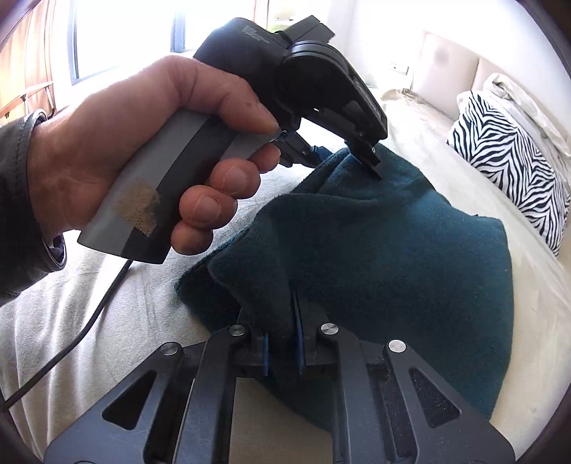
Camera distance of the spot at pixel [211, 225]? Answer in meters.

About 0.093 meters from the camera.

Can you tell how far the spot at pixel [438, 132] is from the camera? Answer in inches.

Looks like 18.4 inches.

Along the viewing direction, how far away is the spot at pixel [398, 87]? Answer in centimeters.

About 126.1 centimeters from the camera.

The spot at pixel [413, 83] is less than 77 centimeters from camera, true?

no

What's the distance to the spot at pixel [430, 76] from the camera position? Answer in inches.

That's 37.0 inches.

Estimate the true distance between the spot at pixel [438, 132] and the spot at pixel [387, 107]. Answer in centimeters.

Approximately 17.3 centimeters.

